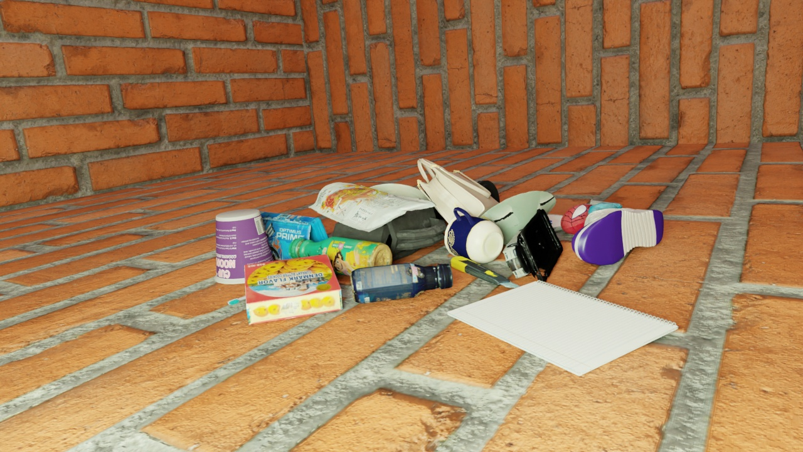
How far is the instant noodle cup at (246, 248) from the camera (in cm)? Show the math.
Edges: (243, 209), (243, 283)
Physical span: about 14.3 cm
Span in pixels = 283 - 209 = 74 px
Focal length: about 580 px
Distance from the camera = focal length * physical span / span in pixels = 580 * 14.3 / 74 = 112.1 cm
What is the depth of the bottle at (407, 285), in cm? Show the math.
Edges: (352, 286), (452, 274)
Physical span: about 15.9 cm
Span in pixels = sqrt((452 - 352)^2 + (286 - 274)^2) = 101 px
Distance from the camera = focal length * physical span / span in pixels = 580 * 15.9 / 101 = 91.3 cm
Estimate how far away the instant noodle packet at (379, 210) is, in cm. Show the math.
Edges: (309, 207), (434, 205)
Physical span: about 24.1 cm
Span in pixels = sqrt((434 - 309)^2 + (207 - 205)^2) = 125 px
Distance from the camera = focal length * physical span / span in pixels = 580 * 24.1 / 125 = 111.8 cm
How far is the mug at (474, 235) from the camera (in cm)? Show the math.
Edges: (446, 226), (502, 249)
Physical span: about 11.2 cm
Span in pixels = sqrt((502 - 446)^2 + (249 - 226)^2) = 61 px
Distance from the camera = focal length * physical span / span in pixels = 580 * 11.2 / 61 = 106.5 cm
